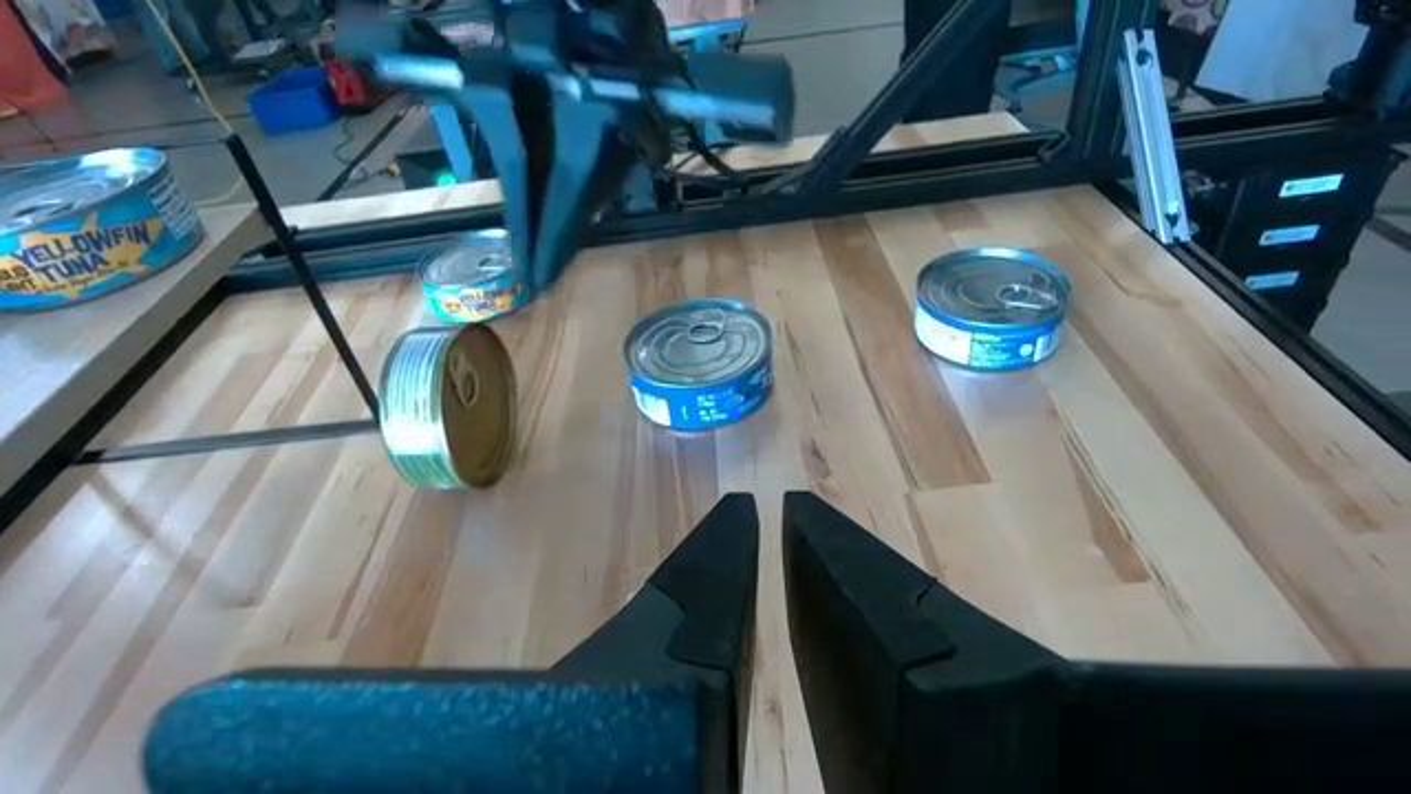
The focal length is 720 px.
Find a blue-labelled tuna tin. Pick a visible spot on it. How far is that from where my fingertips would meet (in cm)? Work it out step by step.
Where the fingertips would meet: pixel (776, 528), depth ≈ 11.0 cm
Blue-labelled tuna tin: pixel (697, 349), depth ≈ 40.4 cm
Forward = object depth - fingertip depth = 40.4 - 11.0 = 29.4 cm
Right of the fingertips ≈ -1.7 cm
Down from the fingertips ≈ -4.9 cm
Straight-line distance = √(forward² + right² + down²) = √(29.4² + (-1.7)² + (-4.9)²) = 29.9 cm
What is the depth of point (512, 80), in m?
0.27
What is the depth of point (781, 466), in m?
0.37
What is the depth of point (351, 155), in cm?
330.9
